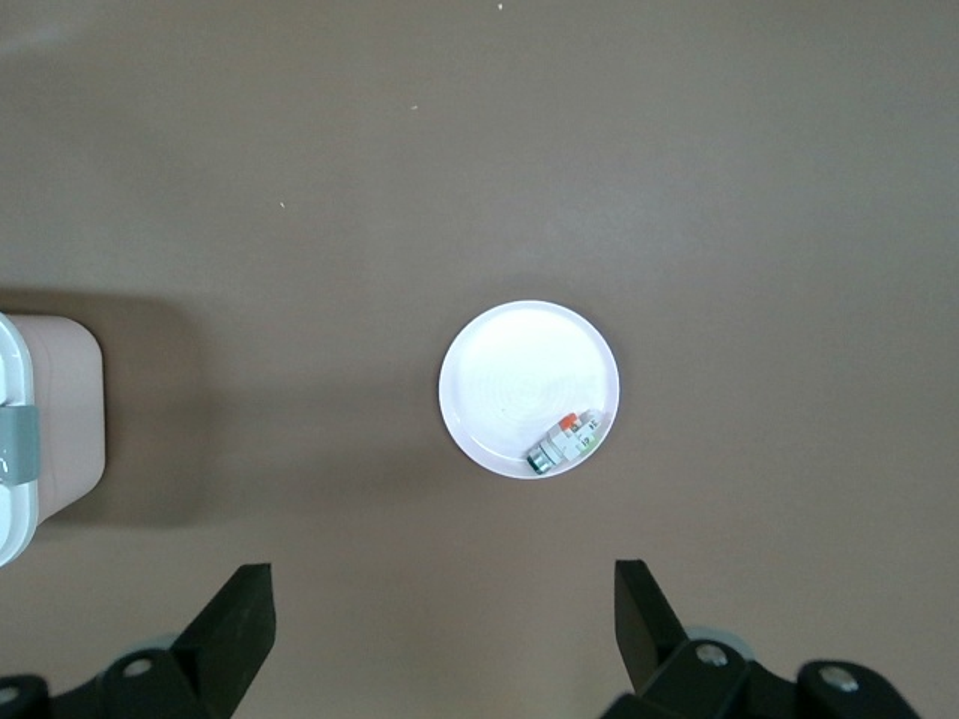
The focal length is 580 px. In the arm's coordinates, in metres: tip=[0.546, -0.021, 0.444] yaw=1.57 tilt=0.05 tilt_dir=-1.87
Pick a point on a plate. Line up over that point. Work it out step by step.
Plate: at (528, 366)
Where the gripper would land: (489, 376)
Gap right in the image ≈ 0.040 m
Gap up in the image ≈ 0.010 m
Image right, in the arm's axes = (cos(yaw), sin(yaw)) = (cos(1.57), sin(1.57)) = (0.001, 1.000)
Image up, in the arm's axes = (-sin(yaw), cos(yaw)) = (-1.000, 0.001)
Move = gap right × image right + gap up × image up = 0.040 × (0.001, 1.000) + 0.010 × (-1.000, 0.001) = (-0.010, 0.040) m
Goal = tip + move = (0.546, -0.021) + (-0.010, 0.040) = (0.536, 0.019) m
Length of the move = √((-0.010)² + 0.040²) = 0.041 m
Lined up already (within 0.02 m)? 0.041 ≥ 0.02, so no
